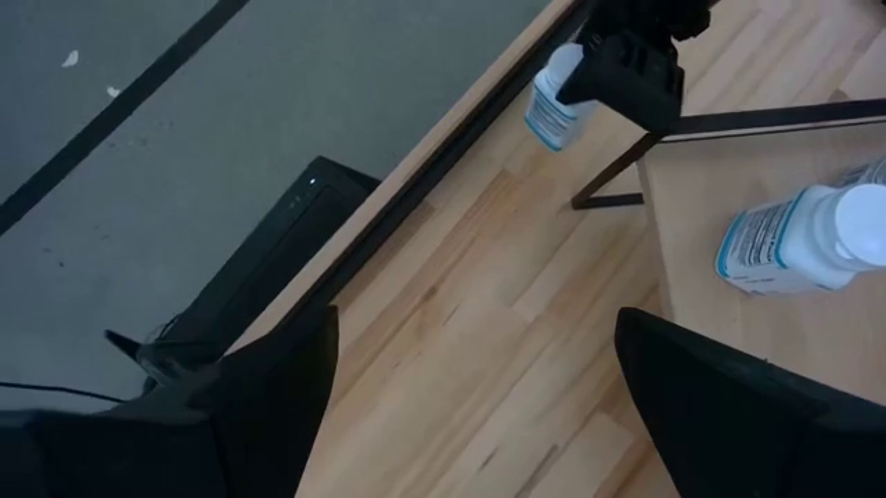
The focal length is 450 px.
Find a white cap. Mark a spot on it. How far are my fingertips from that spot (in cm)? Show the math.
Where the fingertips would meet: at (487, 331), depth: about 11.0 cm
White cap: at (853, 206), depth: about 20.3 cm
Ahead = object depth - fingertip depth = 20.3 - 11.0 = 9.3 cm
Right of the fingertips: about 17.6 cm
Down from the fingertips: about -4.0 cm
Total distance = sqrt(ahead^2 + right^2 + down^2) = sqrt(9.3^2 + 17.6^2 + (-4.0)^2) = 20.3 cm
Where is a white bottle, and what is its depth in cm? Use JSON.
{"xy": [805, 241], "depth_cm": 21.2}
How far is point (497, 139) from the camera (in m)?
0.450
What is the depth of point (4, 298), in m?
1.230
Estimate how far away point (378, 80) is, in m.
1.350
